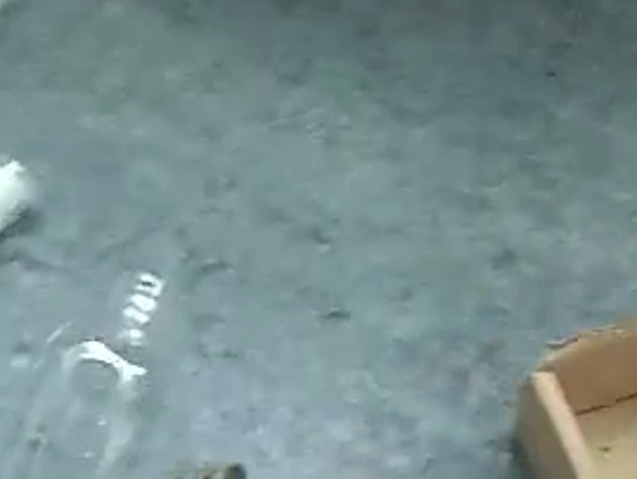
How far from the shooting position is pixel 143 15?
380 mm

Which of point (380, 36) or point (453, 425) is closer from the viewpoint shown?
point (453, 425)

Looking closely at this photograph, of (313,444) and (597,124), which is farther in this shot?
(597,124)

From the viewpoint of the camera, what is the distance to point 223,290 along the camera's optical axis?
1.055ft

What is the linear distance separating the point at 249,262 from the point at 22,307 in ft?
0.225

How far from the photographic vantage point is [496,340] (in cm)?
31.3

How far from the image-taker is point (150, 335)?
314mm

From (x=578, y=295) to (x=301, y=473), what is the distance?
3.96 inches

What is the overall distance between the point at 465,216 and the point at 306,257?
52 millimetres

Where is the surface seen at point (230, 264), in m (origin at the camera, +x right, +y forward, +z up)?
(-0.027, 0.327, -0.008)

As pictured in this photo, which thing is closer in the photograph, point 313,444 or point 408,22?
point 313,444

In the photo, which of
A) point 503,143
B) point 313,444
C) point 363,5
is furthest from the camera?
point 363,5

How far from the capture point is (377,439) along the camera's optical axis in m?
0.297

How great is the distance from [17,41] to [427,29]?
0.141 metres

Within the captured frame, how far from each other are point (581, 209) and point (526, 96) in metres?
0.047

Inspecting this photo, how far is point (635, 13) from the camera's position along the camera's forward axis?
1.242 ft

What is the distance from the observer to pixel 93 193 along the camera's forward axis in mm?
340

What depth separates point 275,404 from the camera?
30.3 centimetres

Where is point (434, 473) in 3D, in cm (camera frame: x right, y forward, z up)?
(3.2, 29.1, -6.4)

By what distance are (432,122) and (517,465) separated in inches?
4.76

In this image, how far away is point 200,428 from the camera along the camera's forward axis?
0.979ft

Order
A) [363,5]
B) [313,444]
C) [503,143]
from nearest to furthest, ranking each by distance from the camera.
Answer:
[313,444]
[503,143]
[363,5]

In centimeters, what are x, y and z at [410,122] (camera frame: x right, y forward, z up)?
(3.1, 35.5, 3.9)
